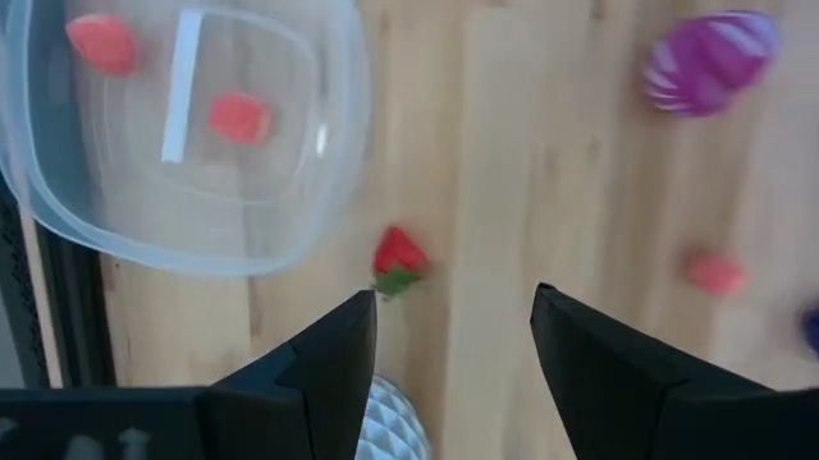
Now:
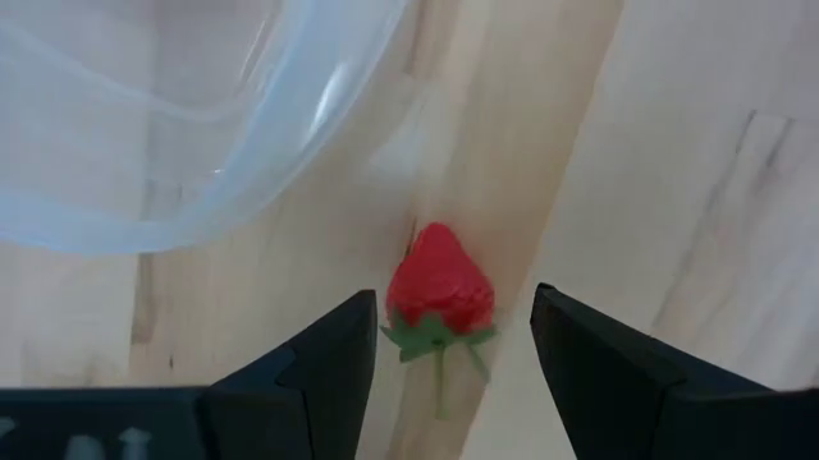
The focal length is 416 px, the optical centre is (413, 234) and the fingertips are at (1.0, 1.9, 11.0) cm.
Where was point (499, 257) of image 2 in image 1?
[426, 237]
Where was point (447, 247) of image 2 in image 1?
[398, 237]
